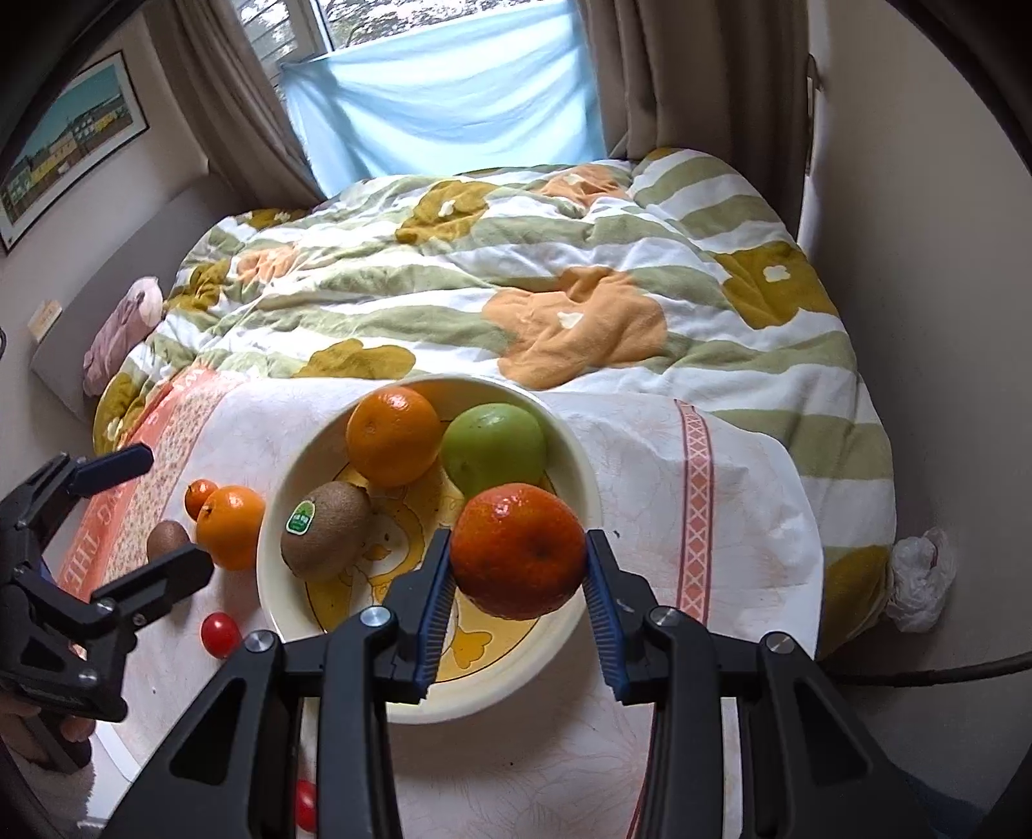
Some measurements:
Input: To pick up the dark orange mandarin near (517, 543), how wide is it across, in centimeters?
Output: 3.6 centimeters
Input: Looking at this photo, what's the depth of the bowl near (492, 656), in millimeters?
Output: 172 millimeters
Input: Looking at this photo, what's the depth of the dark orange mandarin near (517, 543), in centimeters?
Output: 9.6 centimeters
